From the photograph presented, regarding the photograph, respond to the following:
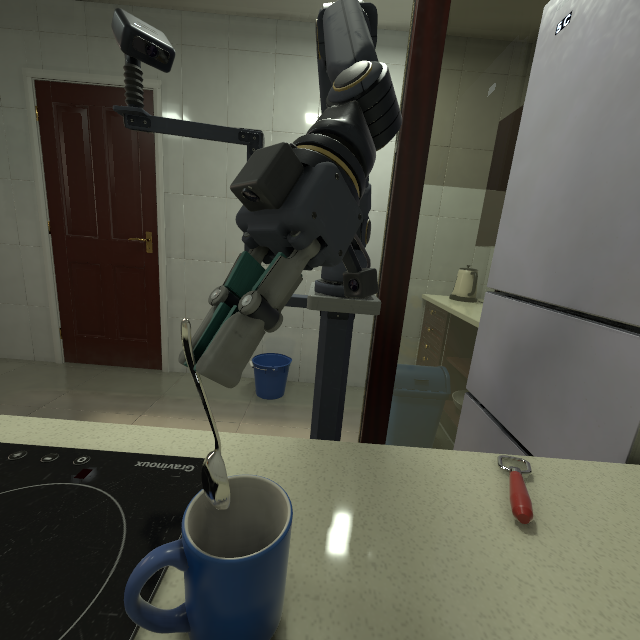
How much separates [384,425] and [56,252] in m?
2.64

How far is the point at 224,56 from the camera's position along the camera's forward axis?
2057 mm

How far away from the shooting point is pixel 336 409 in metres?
0.90

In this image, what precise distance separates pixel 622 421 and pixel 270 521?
0.61 metres

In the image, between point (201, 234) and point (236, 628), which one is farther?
point (201, 234)

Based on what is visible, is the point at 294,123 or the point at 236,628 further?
the point at 294,123

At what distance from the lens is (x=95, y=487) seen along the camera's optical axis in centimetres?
36.1

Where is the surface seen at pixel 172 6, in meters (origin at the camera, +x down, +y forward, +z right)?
(-1.945, 1.974, -0.915)

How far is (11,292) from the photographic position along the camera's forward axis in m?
2.42

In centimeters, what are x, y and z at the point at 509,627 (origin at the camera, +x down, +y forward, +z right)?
(25.5, 26.4, 15.7)

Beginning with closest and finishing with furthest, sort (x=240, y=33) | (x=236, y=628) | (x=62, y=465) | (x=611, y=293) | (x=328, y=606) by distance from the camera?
(x=236, y=628), (x=328, y=606), (x=62, y=465), (x=611, y=293), (x=240, y=33)

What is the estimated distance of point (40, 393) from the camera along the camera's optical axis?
2079 mm

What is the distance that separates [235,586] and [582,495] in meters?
0.46

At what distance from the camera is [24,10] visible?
6.586 feet

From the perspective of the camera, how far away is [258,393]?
2.26 m

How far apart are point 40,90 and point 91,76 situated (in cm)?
37.1

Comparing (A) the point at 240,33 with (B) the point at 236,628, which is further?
(A) the point at 240,33

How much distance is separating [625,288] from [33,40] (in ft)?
10.82

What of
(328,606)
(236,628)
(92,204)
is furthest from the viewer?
(92,204)

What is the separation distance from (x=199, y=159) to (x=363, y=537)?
2.46 meters

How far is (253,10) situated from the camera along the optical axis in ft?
6.39

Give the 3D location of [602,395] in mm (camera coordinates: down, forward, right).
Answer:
(137, 579, 514)

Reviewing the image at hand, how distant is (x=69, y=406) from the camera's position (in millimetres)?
1958
